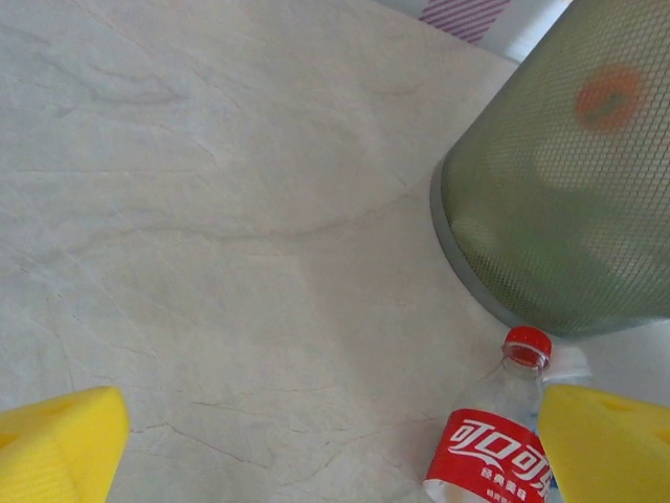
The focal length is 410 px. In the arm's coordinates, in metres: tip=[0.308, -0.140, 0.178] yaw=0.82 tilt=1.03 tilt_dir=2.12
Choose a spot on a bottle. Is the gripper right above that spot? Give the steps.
Bottle: pixel (489, 458)
Spot straight below the gripper: (216, 453)
Gap right in the picture ≈ 0.134 m
Gap up in the picture ≈ -0.003 m
Picture right, in the arm's axes = (cos(yaw), sin(yaw)) = (cos(0.82), sin(0.82)) = (0.682, 0.731)
Picture up, in the arm's axes = (-sin(yaw), cos(yaw)) = (-0.731, 0.682)
Move = gap right * picture right + gap up * picture up = 0.134 * (0.682, 0.731) + (-0.003) * (-0.731, 0.682) = (0.094, 0.096) m
Target = tip + move = (0.308, -0.140) + (0.094, 0.096) = (0.402, -0.044) m
Length of the move = sqrt(0.094^2 + 0.096^2) = 0.134 m
Lined up (within 0.02 m)? 0.134 >= 0.02, so no
